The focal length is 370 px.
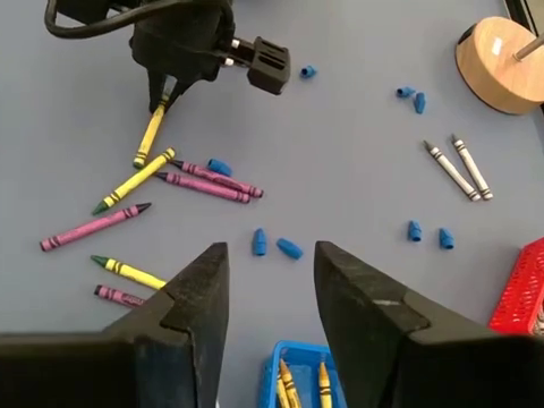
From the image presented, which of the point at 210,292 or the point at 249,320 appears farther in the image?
the point at 249,320

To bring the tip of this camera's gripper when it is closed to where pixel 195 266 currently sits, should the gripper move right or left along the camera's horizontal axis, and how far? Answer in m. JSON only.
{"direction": "left", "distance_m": 0.018}

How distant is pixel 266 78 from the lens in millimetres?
293

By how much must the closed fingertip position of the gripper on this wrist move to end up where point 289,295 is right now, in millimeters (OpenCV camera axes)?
(15, 64, 226)

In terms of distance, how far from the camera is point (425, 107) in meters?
0.484

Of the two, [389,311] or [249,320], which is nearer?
[389,311]

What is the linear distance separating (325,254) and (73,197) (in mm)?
268

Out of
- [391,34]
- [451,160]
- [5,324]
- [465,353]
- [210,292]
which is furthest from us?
[391,34]

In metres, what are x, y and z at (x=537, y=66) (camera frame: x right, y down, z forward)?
(0.357, -0.186, 0.531)

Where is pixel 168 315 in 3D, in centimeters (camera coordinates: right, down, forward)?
(-1.8, 1.9, 6.3)

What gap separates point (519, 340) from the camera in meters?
0.043

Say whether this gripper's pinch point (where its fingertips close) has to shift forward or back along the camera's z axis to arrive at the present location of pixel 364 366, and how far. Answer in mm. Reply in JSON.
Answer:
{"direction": "back", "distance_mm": 32}

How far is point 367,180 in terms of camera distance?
0.411 meters

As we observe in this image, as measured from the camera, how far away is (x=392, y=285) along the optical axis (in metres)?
0.080

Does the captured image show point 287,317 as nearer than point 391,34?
Yes

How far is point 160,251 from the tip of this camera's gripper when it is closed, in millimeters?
220

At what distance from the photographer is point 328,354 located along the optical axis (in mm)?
279

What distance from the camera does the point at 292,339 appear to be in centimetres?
32.4

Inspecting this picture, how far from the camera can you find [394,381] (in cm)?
6.6

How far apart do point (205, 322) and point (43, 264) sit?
266 millimetres

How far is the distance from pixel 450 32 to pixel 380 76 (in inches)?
6.82

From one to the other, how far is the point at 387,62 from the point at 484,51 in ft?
0.434

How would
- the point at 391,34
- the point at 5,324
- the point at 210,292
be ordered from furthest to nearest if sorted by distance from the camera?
the point at 391,34 → the point at 5,324 → the point at 210,292

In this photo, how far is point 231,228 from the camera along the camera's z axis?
337mm

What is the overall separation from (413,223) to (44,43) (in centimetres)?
41.0

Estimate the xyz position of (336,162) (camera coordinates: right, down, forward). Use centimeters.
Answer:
(6.7, -4.4, 40.4)

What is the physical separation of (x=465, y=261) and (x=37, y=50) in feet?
1.591
